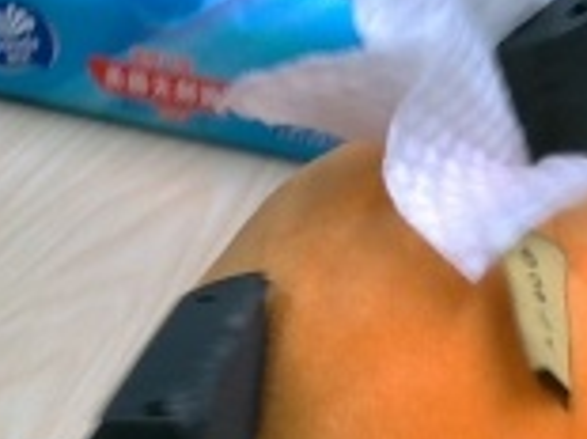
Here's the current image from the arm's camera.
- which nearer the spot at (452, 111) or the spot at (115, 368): the spot at (452, 111)
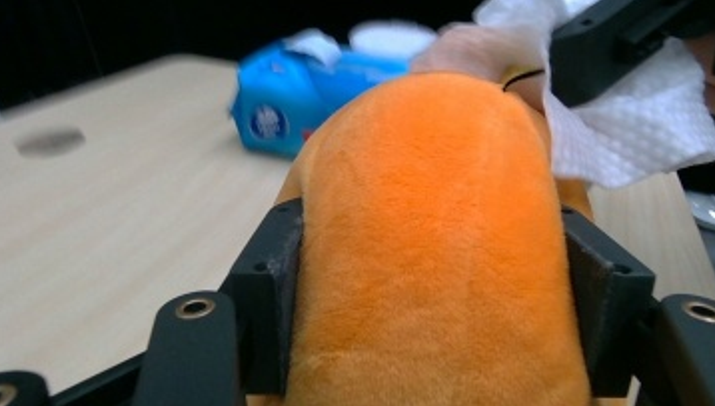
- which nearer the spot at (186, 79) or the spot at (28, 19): the spot at (186, 79)
